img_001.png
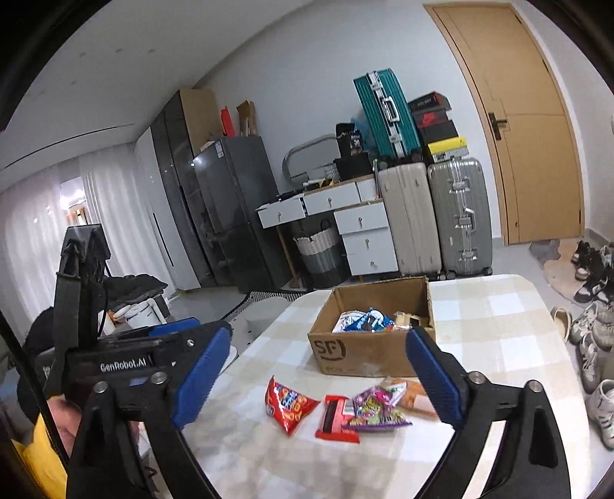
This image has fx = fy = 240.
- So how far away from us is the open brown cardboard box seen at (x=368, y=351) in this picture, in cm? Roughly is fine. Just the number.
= 38
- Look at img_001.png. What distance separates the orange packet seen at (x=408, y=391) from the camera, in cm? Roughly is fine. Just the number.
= 31
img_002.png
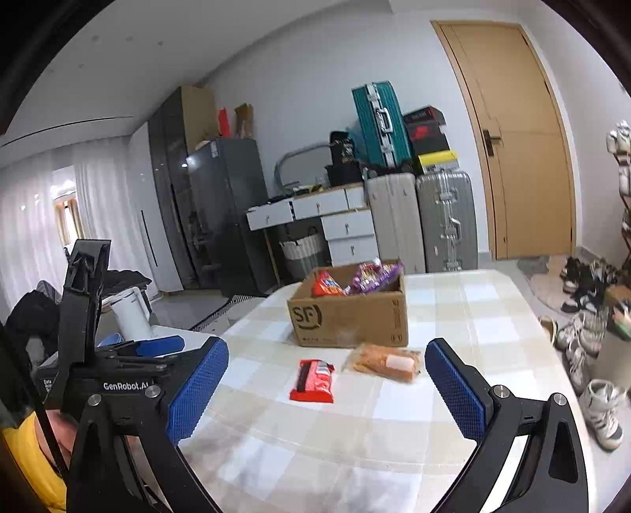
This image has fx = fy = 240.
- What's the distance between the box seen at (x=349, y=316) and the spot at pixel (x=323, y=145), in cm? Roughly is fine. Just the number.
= 228
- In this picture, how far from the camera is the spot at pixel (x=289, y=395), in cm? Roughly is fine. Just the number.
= 36
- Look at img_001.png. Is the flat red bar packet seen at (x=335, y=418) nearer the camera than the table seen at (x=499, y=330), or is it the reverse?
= flat red bar packet
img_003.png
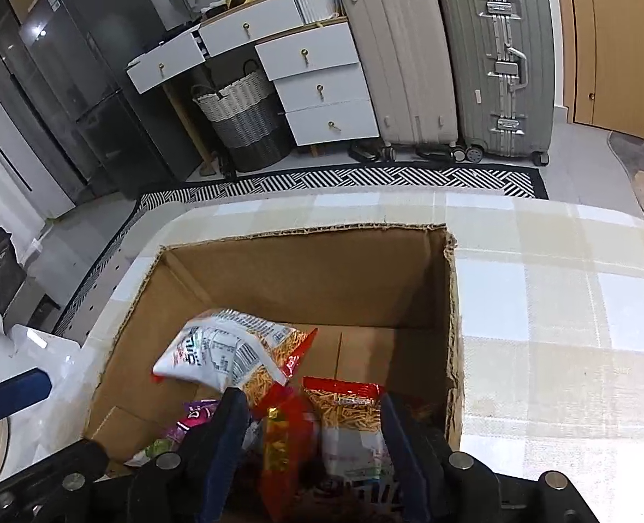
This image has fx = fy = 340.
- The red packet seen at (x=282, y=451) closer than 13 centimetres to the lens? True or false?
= False.
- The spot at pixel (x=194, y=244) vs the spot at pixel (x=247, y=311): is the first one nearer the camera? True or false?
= True.
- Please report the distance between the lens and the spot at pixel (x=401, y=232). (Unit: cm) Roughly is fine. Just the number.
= 19
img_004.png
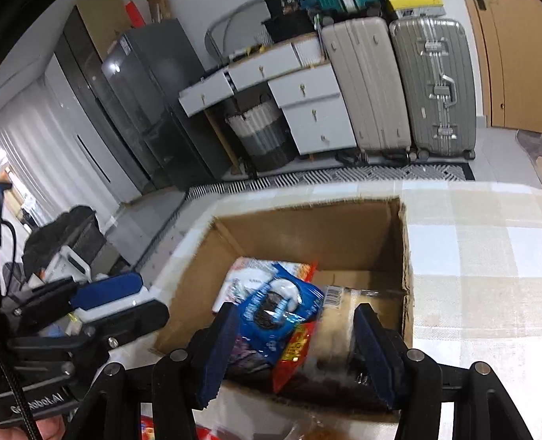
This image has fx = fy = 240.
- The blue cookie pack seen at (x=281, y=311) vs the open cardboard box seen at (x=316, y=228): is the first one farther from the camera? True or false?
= False.
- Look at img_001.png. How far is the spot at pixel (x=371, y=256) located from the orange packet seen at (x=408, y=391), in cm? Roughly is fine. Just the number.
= 175
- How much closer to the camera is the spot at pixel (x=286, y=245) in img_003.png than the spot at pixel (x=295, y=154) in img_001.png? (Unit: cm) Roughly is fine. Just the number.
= 219
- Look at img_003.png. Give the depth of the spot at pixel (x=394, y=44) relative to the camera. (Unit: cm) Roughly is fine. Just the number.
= 118
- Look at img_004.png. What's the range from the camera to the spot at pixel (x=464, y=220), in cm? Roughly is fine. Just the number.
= 26
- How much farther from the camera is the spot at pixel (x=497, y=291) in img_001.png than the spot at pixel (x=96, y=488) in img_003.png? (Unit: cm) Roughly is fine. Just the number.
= 43
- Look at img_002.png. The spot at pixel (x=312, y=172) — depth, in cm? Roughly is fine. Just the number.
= 240
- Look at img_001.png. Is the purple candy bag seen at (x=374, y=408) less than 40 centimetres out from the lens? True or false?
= True.
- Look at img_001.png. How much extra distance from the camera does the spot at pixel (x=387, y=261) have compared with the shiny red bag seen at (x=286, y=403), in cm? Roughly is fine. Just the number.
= 162
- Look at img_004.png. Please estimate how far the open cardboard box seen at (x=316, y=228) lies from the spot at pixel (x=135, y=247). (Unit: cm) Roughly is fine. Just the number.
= 253
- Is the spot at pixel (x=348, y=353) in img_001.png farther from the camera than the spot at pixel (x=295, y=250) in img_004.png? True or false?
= True.
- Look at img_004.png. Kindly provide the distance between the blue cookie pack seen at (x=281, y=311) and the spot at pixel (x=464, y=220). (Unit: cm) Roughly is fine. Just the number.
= 28
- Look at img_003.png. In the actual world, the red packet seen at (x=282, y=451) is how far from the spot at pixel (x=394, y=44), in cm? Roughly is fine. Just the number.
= 149
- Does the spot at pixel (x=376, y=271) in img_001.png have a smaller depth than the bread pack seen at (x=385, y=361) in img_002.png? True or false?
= False.
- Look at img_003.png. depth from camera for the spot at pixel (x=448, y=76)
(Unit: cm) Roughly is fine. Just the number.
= 120
